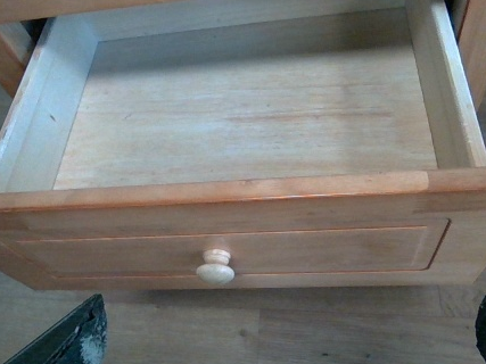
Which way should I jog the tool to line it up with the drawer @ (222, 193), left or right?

left

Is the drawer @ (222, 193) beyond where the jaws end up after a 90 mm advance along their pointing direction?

yes

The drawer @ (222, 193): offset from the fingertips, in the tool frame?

left by 21 mm, then down by 48 mm, then forward by 140 mm

